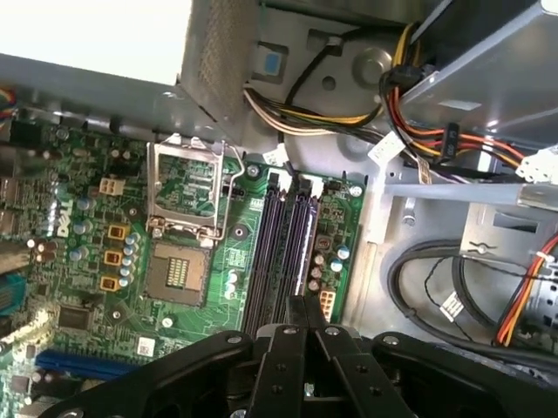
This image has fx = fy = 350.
**Tell me how far into the scene the ram at (302,248) sits, measured from the camera. Give it in m.**
The camera is 0.214 m from the ram at (302,248).

**Determine the distance from the surface at (418,185) to the ram at (302,248). Give it in m.**
Straight line: 0.077 m.

**Estimate the distance from the camera to the surface at (85,91). Give it in m.**
The camera is 0.132 m from the surface at (85,91).

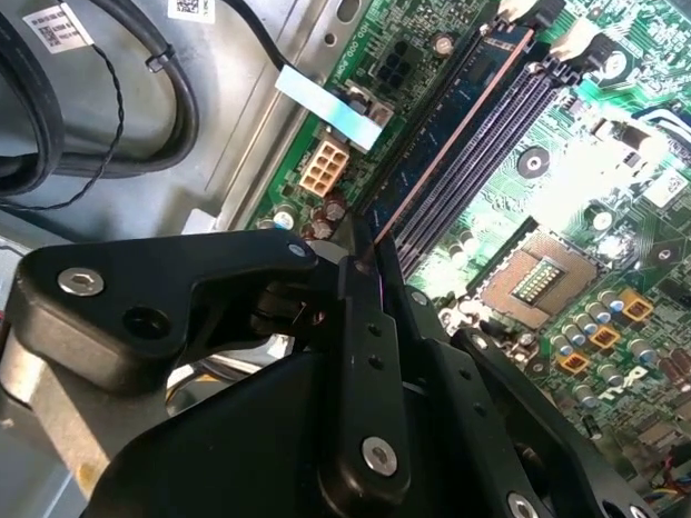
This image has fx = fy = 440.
**Tell me how far into the scene the surface at (631,245) sits, measured from the camera. Give it in m.**
The camera is 0.181 m from the surface at (631,245).

**Determine the distance from the surface at (631,245) to the white connector at (325,169). Give it in m.**
Straight line: 0.131 m.

**Estimate the distance from the camera to the surface at (173,112). Give it in m.**
The camera is 0.166 m from the surface at (173,112).

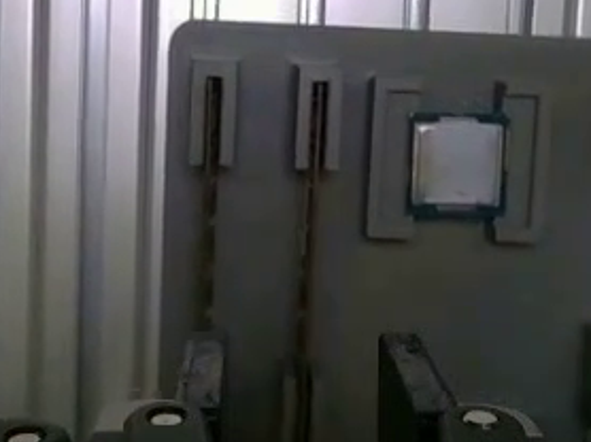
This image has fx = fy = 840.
**Tell me how far into the scene the processor chip at (456,162) sits, measured from the camera. Give it in m.**
The camera is 0.302 m from the processor chip at (456,162).

**Determine the distance from the ram at (307,270) to the surface at (313,375). Give it in m.**
Straight line: 0.040 m.

**Estimate the distance from the camera to the grey parts holder at (254,249). Give it in m.**
The camera is 0.311 m from the grey parts holder at (254,249).

